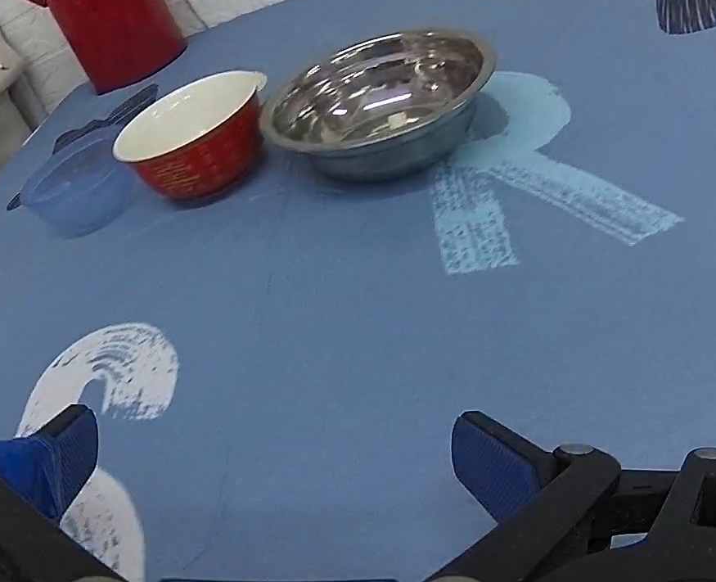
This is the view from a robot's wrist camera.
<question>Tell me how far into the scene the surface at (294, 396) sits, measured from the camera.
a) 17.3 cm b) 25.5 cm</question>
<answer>b</answer>
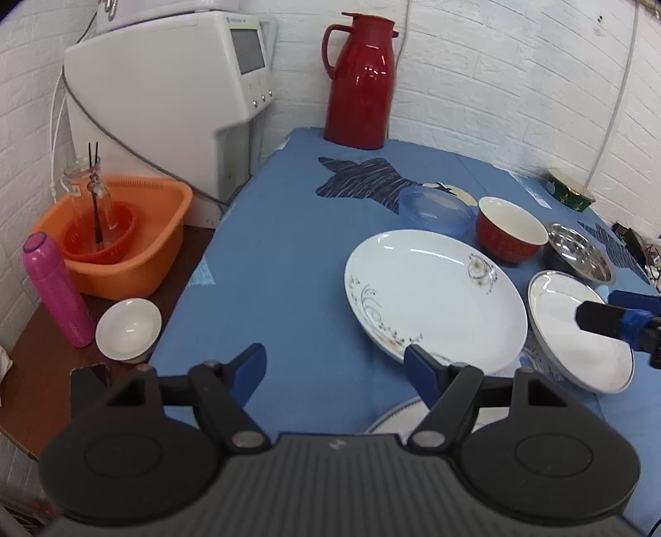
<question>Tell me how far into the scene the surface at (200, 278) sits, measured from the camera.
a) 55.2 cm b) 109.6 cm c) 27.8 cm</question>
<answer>c</answer>
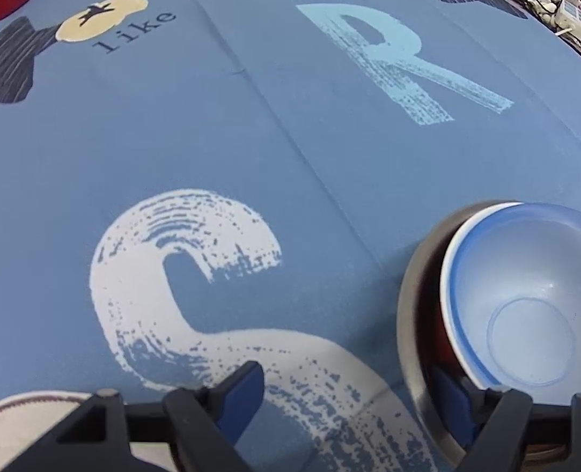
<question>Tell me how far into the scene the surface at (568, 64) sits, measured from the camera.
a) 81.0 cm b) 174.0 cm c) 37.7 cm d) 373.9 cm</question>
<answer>c</answer>
